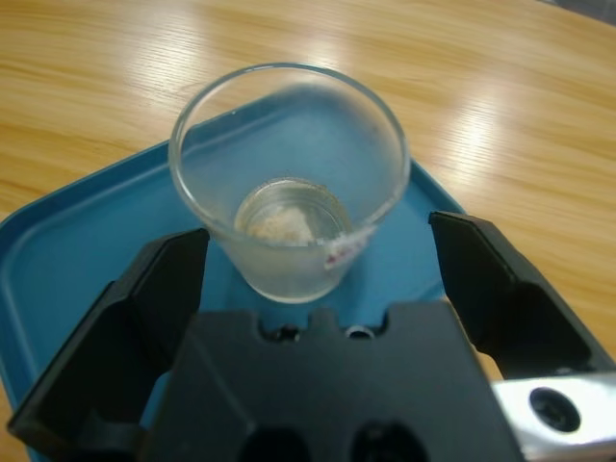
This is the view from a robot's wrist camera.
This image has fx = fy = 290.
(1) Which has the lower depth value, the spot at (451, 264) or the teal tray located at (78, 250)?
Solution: The spot at (451, 264)
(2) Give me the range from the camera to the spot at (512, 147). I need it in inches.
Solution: 8.2 in
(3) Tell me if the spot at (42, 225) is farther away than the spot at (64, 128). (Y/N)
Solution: N
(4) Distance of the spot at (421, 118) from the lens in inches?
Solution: 8.4 in
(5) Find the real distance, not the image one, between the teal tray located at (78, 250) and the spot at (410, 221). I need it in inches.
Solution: 7.5 in
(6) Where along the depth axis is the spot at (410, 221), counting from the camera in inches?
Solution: 7.0 in
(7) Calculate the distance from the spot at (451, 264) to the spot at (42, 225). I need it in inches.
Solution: 8.3 in
